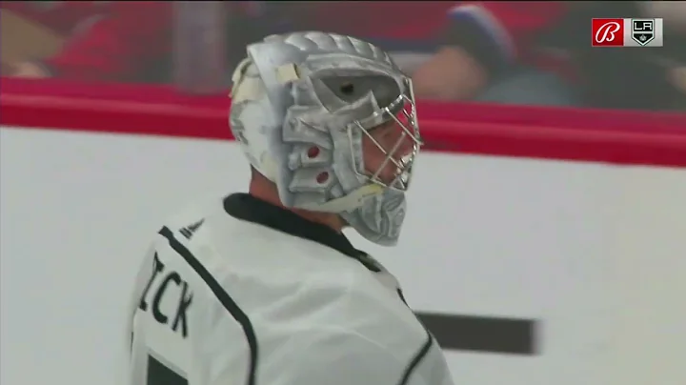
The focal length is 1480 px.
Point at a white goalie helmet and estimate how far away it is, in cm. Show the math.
Position in the image: (327, 127)
Endpoints: (264, 39), (399, 232)
Size in pixels = sqrt((399 - 264)^2 + (232 - 39)^2) = 236 px
True size ≈ 32.0 cm
Depth = focal length * true size / size in pixels = 1480 * 32.0 / 236 = 200.7 cm
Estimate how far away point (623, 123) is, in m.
2.968
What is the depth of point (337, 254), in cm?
197.6
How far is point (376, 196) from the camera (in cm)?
208.7
